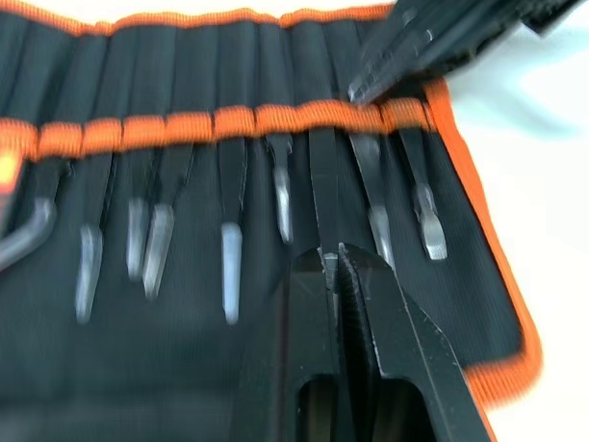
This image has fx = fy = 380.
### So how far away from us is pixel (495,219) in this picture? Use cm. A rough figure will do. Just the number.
12

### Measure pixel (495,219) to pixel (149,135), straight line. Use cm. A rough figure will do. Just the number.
12

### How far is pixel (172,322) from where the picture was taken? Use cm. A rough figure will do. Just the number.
10

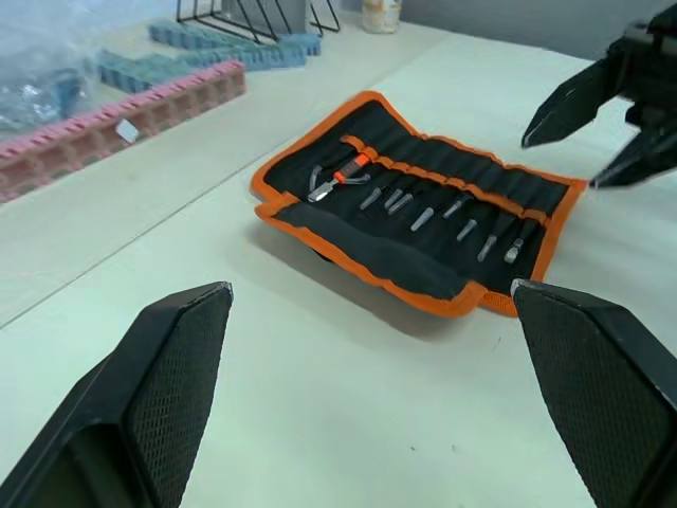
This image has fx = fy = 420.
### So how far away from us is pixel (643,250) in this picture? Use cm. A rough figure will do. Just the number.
28

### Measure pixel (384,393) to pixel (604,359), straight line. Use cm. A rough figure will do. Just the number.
14

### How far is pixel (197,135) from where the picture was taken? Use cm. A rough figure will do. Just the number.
40

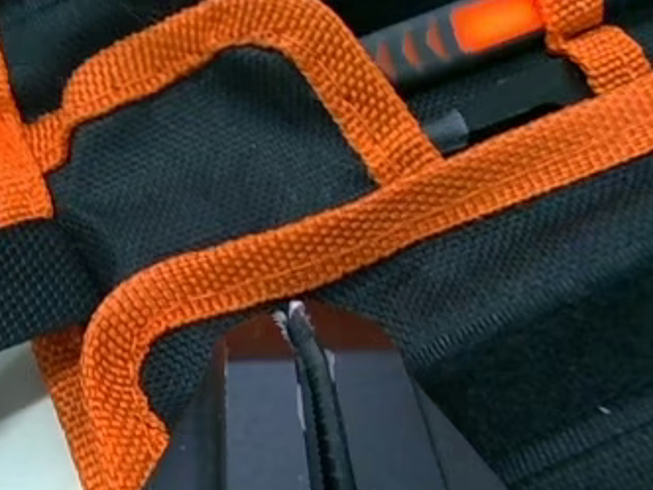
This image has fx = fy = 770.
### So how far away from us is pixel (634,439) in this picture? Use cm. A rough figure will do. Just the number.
10

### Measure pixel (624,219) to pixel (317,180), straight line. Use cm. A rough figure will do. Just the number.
4

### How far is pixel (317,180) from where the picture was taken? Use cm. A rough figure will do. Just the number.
12

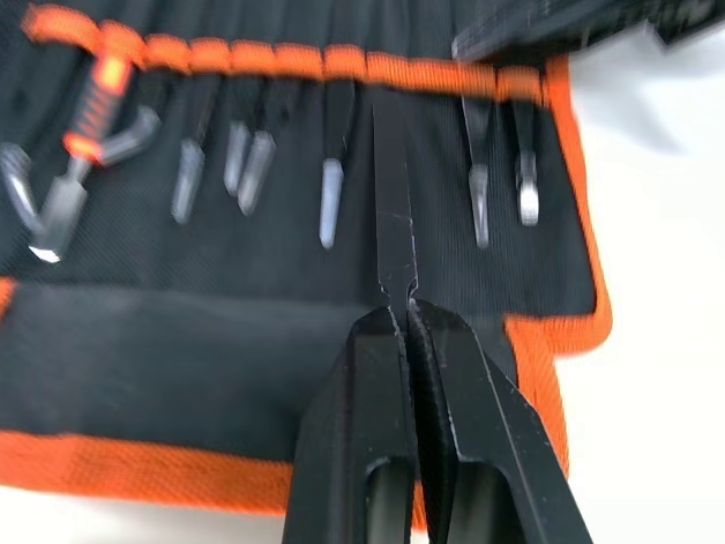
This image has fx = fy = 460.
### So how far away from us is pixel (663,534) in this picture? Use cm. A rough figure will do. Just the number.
11

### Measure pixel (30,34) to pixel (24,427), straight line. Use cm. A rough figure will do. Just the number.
13

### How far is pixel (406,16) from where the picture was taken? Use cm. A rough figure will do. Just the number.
18

